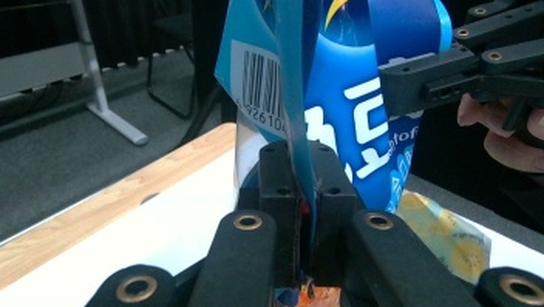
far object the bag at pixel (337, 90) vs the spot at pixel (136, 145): The spot at pixel (136, 145)
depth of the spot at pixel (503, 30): 16 cm
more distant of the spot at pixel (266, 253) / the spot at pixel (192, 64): The spot at pixel (192, 64)
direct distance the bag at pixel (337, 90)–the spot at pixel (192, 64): 237 cm
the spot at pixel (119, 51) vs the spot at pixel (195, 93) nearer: The spot at pixel (195, 93)
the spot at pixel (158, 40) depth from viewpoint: 236 cm
